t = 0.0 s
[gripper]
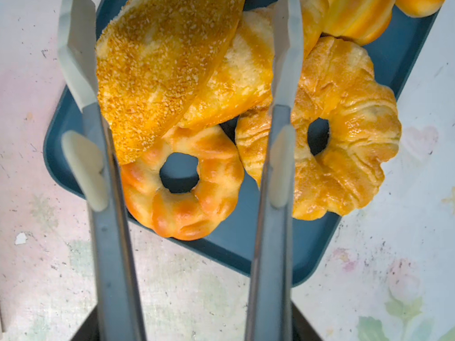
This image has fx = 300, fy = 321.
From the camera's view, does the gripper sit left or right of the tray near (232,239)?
left

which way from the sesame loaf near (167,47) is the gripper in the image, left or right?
right

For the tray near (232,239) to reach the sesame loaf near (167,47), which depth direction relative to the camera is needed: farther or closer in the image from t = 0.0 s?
closer

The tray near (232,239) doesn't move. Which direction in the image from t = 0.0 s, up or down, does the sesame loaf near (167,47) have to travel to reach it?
down

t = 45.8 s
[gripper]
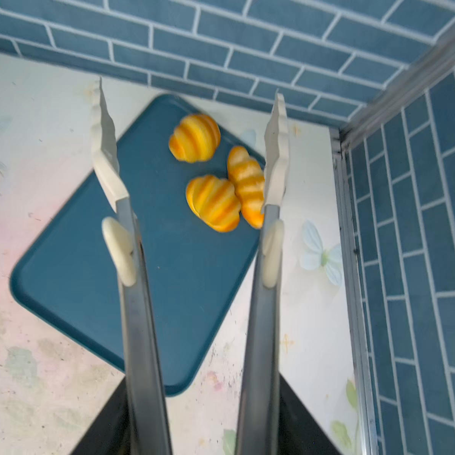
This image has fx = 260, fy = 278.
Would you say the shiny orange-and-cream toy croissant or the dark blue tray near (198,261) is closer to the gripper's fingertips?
dark blue tray

